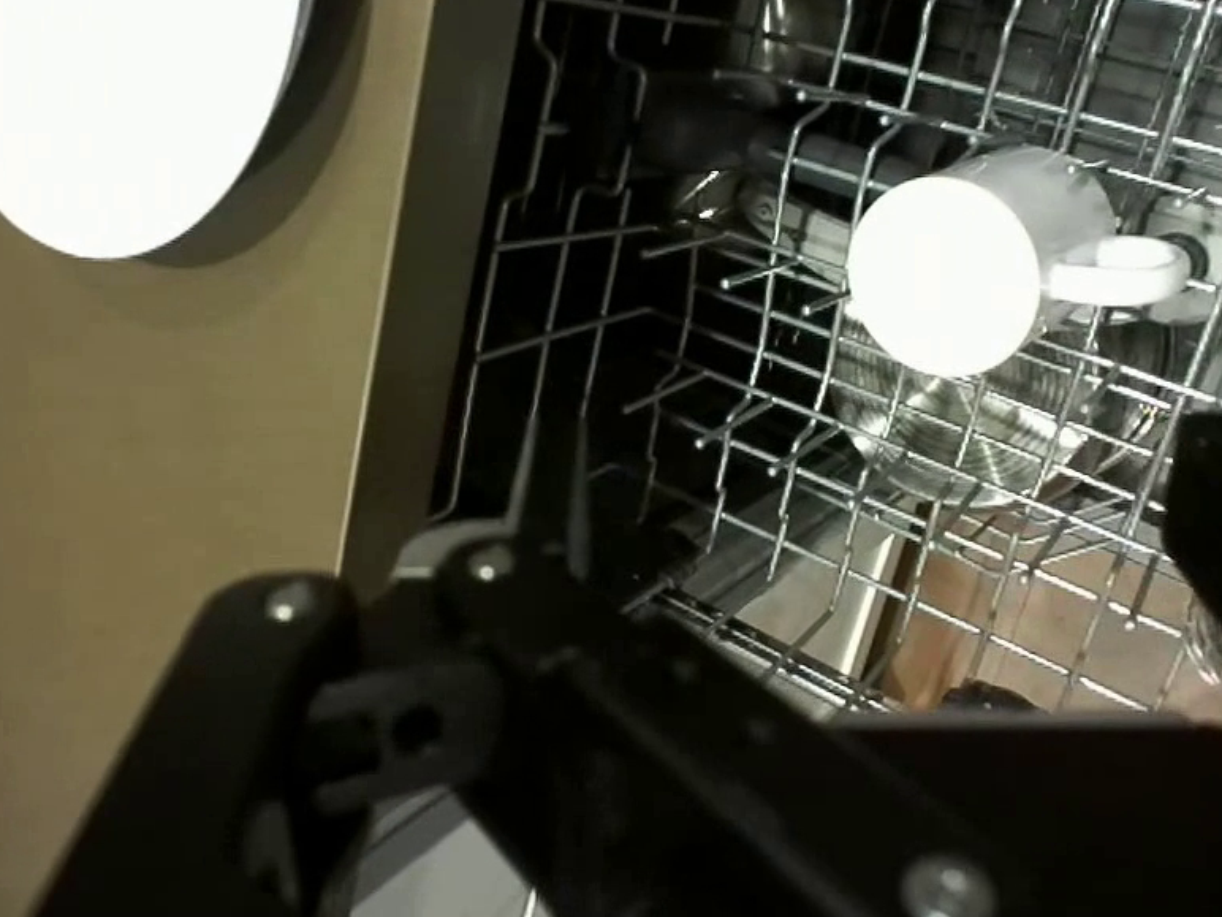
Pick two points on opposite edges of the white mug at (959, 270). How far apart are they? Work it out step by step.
Real size ~ 12.2 cm
Opposite edges: (851, 314), (1112, 209)
Apparent size = sqrt((1112 - 851)**2 + (314 - 209)**2) = 281 px
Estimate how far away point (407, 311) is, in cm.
35.5
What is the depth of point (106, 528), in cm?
44.0
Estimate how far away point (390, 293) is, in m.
0.348
